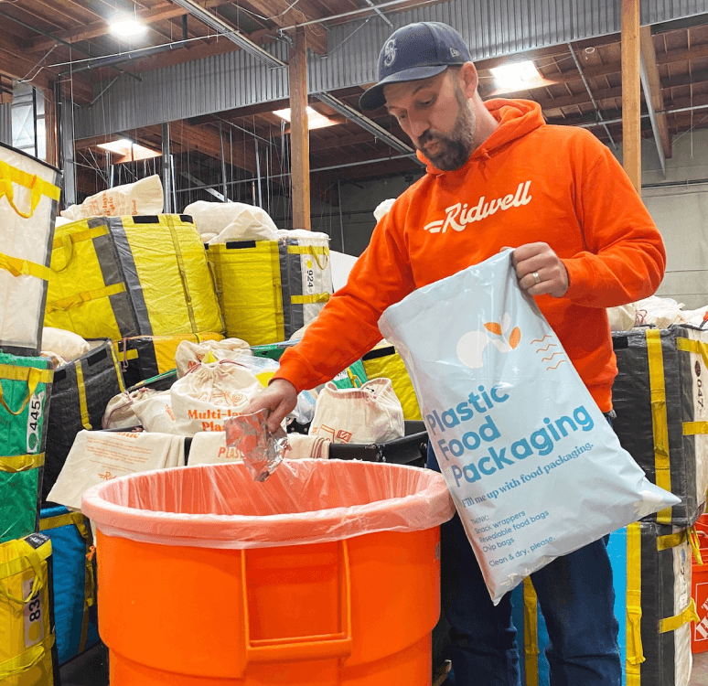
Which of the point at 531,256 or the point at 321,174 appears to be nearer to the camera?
the point at 531,256

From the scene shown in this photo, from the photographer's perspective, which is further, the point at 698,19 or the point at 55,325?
the point at 698,19

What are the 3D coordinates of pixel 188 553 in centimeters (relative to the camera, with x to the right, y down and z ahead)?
(-25, 32, 108)

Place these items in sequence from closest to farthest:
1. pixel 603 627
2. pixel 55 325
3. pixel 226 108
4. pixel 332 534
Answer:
1. pixel 332 534
2. pixel 603 627
3. pixel 55 325
4. pixel 226 108

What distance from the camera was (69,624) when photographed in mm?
2377

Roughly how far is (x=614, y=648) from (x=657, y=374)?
43.3 inches

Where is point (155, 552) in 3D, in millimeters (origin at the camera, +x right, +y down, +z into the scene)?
(-304, 320, 1104)

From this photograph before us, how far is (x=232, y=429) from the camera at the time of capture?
143cm

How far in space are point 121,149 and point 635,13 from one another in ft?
24.2

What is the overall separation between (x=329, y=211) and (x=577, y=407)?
14234 mm

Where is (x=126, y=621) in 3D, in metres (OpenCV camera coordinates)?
(-0.36, 0.44, 1.15)

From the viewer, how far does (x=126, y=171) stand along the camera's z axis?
1124cm

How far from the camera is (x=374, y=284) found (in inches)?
64.0

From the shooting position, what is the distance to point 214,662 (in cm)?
108

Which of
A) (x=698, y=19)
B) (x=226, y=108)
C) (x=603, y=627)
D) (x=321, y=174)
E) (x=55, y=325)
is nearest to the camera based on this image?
(x=603, y=627)

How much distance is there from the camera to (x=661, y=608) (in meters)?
2.25

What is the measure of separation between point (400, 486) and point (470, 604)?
0.89ft

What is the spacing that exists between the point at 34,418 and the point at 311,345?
35.8 inches

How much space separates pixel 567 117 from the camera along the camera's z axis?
1002 centimetres

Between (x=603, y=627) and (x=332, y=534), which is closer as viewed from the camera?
(x=332, y=534)

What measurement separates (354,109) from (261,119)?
4.20ft

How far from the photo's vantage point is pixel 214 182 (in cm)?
1282

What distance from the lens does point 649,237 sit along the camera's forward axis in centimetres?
127
